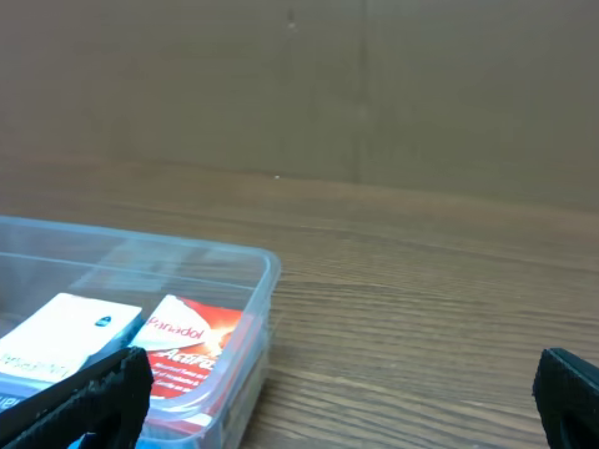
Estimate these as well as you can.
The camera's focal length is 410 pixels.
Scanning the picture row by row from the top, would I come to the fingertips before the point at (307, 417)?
yes
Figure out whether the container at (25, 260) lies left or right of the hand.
left
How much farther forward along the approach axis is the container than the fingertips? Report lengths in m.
0.210
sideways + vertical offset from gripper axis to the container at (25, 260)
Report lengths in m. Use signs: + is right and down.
(-0.254, 0.092)
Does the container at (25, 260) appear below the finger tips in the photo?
no
